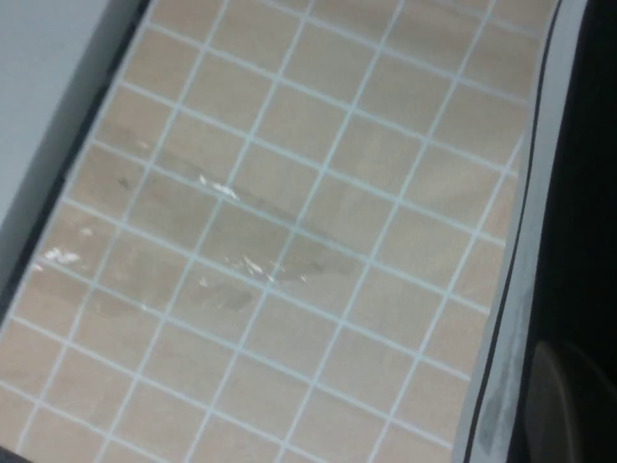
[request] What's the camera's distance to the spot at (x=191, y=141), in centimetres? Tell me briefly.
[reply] The distance between the lens and the spot at (x=191, y=141) is 34.8 cm.
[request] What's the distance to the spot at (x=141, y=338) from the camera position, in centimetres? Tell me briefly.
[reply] The spot at (x=141, y=338) appears at a camera distance of 34.9 cm.
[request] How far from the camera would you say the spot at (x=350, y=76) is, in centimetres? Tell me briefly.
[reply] From the lens, the spot at (x=350, y=76) is about 33.2 cm away.
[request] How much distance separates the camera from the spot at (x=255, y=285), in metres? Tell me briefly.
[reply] The spot at (x=255, y=285) has a depth from the camera of 0.338 m.
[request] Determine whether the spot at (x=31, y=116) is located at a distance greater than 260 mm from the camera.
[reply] yes
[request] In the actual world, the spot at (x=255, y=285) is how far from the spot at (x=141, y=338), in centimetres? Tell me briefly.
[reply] The straight-line distance between the spot at (x=255, y=285) and the spot at (x=141, y=338) is 7.5 cm.
